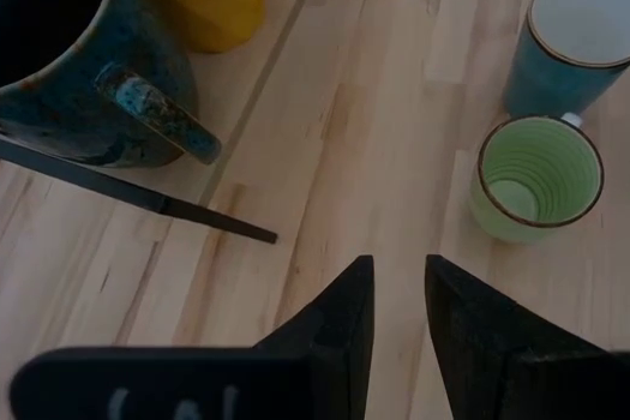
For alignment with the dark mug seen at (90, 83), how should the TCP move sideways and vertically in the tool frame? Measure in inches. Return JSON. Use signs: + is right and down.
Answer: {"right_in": -4.9, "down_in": -1.9}
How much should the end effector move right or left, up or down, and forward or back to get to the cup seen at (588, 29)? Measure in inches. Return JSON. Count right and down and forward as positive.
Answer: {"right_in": 6.2, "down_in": -3.3, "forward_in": 9.0}
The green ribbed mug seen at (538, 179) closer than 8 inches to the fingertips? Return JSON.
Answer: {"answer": false}
